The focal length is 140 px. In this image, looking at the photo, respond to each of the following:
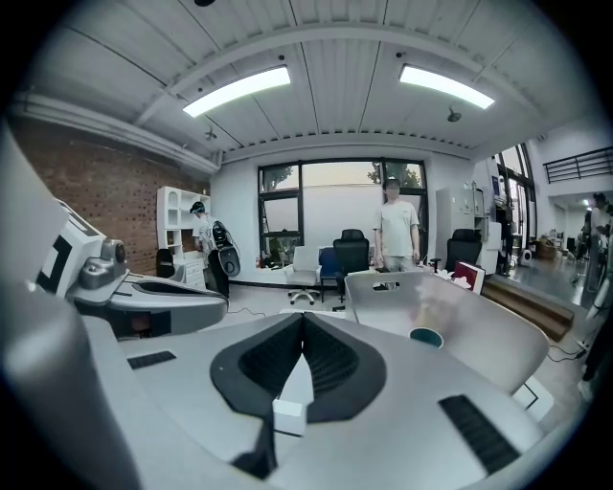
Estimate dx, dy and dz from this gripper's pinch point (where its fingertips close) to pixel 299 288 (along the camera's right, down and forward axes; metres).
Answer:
(-0.121, 0.837, 2.584)

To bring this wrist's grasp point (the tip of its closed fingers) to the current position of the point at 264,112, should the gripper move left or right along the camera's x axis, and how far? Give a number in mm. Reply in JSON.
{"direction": "left", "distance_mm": 589}

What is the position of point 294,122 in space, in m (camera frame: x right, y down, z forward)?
(-0.184, -1.915, 1.922)

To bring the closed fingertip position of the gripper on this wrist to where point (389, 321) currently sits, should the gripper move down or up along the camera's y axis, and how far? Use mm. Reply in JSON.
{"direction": "down", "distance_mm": 170}

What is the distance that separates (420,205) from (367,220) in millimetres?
1224

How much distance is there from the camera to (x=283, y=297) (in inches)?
92.83

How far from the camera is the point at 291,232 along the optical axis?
2.93m

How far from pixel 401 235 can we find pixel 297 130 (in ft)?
7.67

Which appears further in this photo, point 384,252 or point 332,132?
point 332,132

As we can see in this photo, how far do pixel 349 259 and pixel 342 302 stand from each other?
2.372ft

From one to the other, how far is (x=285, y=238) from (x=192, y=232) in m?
1.85

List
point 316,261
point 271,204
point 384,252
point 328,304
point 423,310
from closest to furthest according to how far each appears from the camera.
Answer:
point 423,310, point 384,252, point 328,304, point 316,261, point 271,204

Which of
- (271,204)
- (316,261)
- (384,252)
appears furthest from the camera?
(271,204)

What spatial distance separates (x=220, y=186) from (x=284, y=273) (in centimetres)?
236.0

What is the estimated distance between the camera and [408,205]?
56.56 inches

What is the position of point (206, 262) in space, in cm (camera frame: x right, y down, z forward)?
(-165.2, 34.1, 210.8)

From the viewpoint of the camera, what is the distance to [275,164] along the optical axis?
2.87m

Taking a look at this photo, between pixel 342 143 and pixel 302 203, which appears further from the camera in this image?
pixel 302 203

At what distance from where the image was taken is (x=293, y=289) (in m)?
2.67

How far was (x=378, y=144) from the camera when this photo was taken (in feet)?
7.01

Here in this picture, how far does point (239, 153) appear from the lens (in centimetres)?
253.6

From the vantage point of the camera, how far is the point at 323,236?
9.198 feet

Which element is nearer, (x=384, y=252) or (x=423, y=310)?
(x=423, y=310)

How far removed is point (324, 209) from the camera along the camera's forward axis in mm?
2770

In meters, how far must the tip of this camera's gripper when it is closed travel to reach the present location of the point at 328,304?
2.18

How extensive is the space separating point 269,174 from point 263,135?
0.87 metres

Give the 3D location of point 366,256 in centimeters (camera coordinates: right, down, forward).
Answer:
(83.4, 19.1, 190.3)
